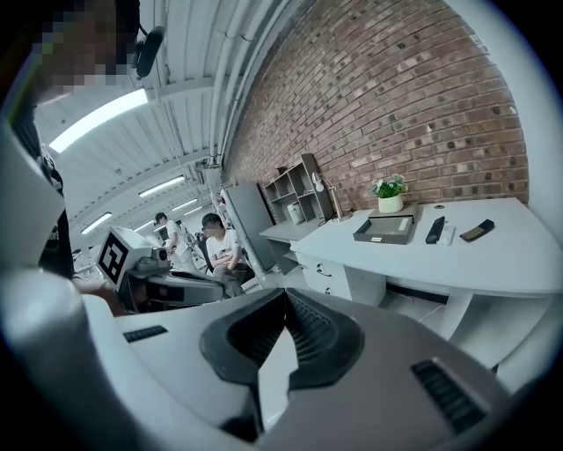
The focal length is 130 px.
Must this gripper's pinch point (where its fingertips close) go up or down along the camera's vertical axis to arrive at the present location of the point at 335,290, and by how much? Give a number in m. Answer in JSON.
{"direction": "down", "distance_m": 0.344}

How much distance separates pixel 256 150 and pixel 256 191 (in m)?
0.67

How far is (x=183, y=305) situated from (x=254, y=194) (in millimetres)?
2159

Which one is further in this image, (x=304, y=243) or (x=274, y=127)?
(x=274, y=127)

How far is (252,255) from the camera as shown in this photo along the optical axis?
2.08m

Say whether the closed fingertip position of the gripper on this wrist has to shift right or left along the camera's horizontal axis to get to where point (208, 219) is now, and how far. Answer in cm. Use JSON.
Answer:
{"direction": "left", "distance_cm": 80.9}

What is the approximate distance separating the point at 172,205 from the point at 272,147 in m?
3.71

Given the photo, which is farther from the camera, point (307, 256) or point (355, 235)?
point (307, 256)

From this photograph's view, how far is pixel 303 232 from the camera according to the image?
1.10m

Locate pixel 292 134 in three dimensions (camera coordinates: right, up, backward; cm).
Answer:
(7.4, 86.9, -115.0)

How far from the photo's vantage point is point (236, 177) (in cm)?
309.3

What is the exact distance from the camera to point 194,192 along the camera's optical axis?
3469mm

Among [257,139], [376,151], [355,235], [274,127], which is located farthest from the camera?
[257,139]

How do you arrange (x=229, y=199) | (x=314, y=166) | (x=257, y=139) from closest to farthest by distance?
(x=314, y=166)
(x=257, y=139)
(x=229, y=199)

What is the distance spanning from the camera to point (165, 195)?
10.375 feet

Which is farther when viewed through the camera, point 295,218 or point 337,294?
point 295,218

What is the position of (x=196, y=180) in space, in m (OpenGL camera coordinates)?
(-2.649, 1.323, -3.485)

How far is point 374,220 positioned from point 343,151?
56.0 centimetres

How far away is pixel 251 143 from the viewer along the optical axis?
1833 mm

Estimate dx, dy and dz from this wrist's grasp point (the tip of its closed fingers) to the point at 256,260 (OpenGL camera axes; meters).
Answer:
(-0.450, -0.529, -1.978)

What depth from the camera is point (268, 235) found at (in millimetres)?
1521

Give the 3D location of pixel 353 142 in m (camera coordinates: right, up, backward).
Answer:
(0.464, 0.556, -0.767)

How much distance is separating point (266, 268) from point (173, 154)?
3145 millimetres

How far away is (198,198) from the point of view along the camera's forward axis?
3.55m

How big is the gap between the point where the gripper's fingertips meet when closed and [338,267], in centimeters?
60.5

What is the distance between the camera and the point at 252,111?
4.727 ft

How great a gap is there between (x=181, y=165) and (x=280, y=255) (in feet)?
9.83
